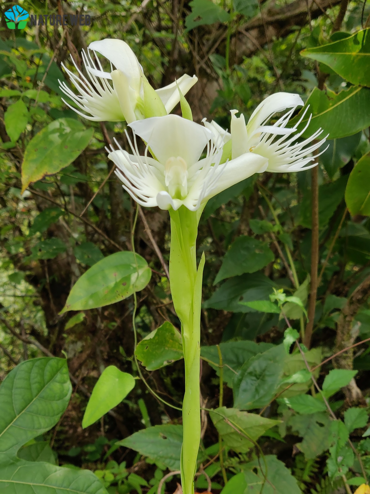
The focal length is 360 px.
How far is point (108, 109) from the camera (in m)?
0.209
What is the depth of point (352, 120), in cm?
23.8
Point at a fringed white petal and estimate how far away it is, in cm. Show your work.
Position in the image: (92, 94)
Endpoints: (62, 64), (113, 121)
Apparent size = √((113 - 62)² + (121 - 64)²) = 76 px
Real size ≈ 4.5 cm
Distance from the camera = focal length · real size / apparent size = 360 · 4.5 / 76 = 21.3 cm
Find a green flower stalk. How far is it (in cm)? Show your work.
Position in the image: (185, 181)
Endpoints: (123, 43), (192, 492)
Apparent size = √((192 - 123)² + (492 - 43)²) = 454 px
Real size ≈ 22.2 cm
Distance from the camera = focal length · real size / apparent size = 360 · 22.2 / 454 = 17.6 cm
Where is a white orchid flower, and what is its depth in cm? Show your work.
Position in the image: (179, 165)
Endpoints: (109, 157), (265, 168)
Apparent size = √((265 - 109)² + (168 - 157)²) = 156 px
Real size ≈ 7.2 cm
Distance from the camera = focal length · real size / apparent size = 360 · 7.2 / 156 = 16.6 cm
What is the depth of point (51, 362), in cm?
24.2
